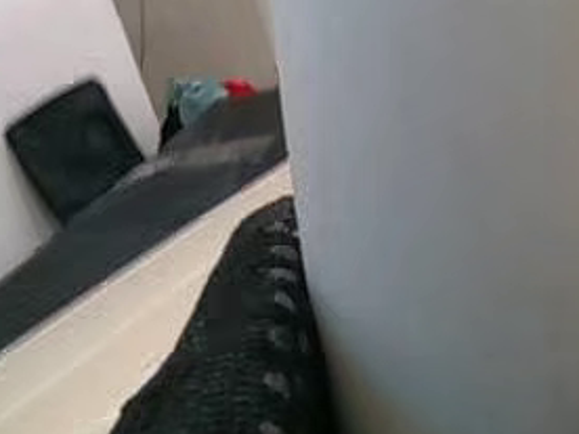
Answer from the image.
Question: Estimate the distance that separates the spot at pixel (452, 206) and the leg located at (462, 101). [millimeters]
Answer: 8 mm

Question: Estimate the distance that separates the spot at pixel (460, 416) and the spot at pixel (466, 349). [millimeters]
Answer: 6 mm

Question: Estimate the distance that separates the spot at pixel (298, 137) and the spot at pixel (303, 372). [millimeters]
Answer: 19 mm

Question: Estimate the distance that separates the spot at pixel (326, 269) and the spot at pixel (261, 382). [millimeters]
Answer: 10 mm

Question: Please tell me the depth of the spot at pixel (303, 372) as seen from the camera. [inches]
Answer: 3 in

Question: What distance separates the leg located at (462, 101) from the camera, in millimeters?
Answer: 59 mm

